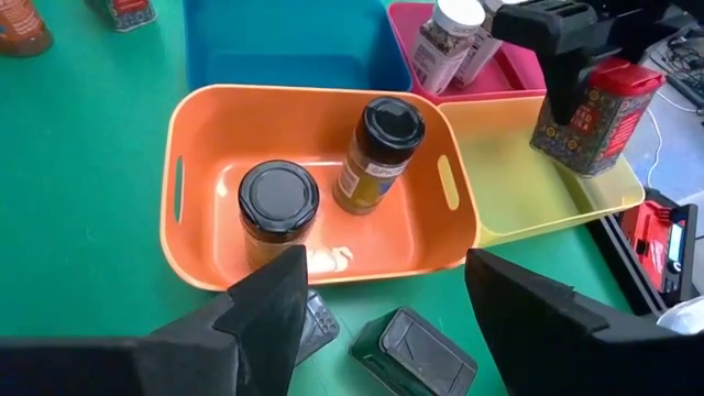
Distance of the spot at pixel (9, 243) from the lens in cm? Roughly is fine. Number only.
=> 25
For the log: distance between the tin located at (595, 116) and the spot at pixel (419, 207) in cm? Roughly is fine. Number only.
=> 16
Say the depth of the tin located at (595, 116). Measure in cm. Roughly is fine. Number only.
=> 27
